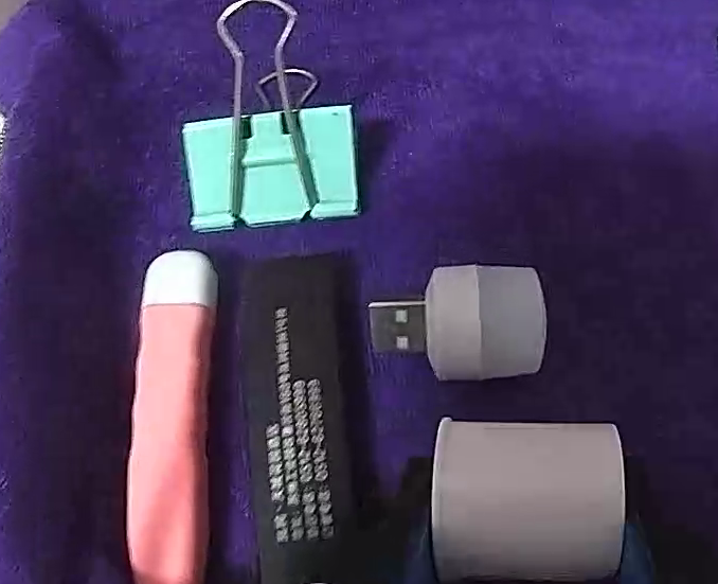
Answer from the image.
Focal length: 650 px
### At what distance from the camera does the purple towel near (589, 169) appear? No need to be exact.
Approximately 16 centimetres

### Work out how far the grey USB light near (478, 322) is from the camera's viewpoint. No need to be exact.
Approximately 12 centimetres

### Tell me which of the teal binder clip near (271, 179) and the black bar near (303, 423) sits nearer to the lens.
The black bar

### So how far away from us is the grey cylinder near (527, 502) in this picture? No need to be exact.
Approximately 10 centimetres

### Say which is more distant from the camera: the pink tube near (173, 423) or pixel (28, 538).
The pink tube near (173, 423)

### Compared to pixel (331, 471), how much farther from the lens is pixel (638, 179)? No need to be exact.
Approximately 3 centimetres

